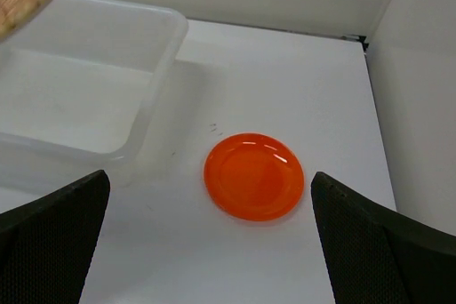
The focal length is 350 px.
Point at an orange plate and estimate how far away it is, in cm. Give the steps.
Position in the image: (252, 176)
Endpoints: (204, 176), (304, 176)
Apparent span = 304 − 204 = 100 px
True span ≈ 15.3 cm
Distance = focal length × true span ÷ apparent span = 350 × 15.3 ÷ 100 = 53.5 cm
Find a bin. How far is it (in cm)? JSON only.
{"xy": [65, 100], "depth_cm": 59.8}
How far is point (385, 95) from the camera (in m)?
0.672
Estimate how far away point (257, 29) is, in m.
0.759
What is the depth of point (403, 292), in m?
0.073
